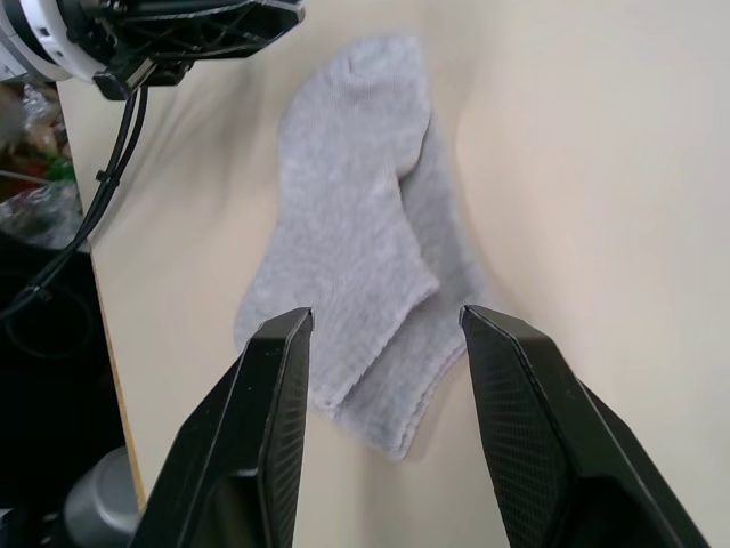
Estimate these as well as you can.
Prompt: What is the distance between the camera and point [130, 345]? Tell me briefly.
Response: Somewhere near 0.252 m.

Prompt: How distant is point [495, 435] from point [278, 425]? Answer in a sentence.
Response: My estimate is 0.040 m.

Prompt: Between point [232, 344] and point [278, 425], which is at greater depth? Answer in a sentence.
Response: The farther one is point [232, 344].

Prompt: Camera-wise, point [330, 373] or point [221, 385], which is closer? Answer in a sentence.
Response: Point [221, 385] is closer to the camera.

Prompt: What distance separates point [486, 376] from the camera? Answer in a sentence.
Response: It's roughly 0.087 m from the lens.

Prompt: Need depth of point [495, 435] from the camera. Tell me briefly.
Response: About 0.081 m.

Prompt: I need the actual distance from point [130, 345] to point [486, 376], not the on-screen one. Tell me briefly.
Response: Just about 0.228 m.

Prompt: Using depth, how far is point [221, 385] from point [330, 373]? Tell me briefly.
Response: Close to 0.099 m.

